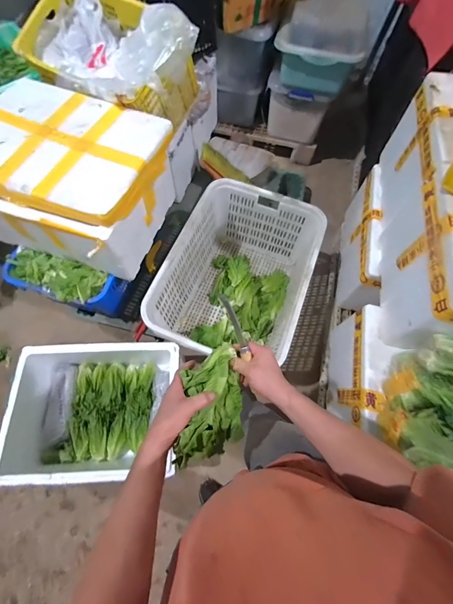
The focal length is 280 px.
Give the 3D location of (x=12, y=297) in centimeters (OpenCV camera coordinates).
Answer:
(-111.0, -2.8, 145.6)

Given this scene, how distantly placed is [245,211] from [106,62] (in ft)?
2.559

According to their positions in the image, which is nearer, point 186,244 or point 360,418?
point 360,418

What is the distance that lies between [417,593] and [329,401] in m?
0.980

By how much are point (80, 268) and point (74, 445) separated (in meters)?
0.706

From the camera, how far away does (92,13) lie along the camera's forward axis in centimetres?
98.3

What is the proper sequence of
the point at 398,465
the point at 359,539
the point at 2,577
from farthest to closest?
the point at 2,577, the point at 398,465, the point at 359,539

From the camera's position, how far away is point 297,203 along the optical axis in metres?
1.134

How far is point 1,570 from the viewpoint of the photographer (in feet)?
3.533

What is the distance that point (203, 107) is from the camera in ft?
4.180

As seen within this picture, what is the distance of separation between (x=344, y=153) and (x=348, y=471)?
2230 mm

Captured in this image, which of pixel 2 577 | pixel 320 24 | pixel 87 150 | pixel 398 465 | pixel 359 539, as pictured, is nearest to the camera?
pixel 359 539

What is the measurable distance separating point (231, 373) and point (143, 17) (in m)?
1.231

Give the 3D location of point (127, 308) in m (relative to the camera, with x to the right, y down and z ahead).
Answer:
(-0.459, 0.026, 1.305)

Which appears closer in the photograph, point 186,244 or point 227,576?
point 227,576

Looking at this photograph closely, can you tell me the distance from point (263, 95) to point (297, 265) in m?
1.026

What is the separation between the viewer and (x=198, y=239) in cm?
121.2

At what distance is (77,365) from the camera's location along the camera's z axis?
1.227 metres

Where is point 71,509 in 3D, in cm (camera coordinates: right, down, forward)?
(-61.0, 81.3, 114.8)

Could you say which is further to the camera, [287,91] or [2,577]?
[287,91]

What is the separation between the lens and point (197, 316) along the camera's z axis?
4.290 ft

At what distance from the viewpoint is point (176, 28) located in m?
0.884

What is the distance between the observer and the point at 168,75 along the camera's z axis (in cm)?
94.9
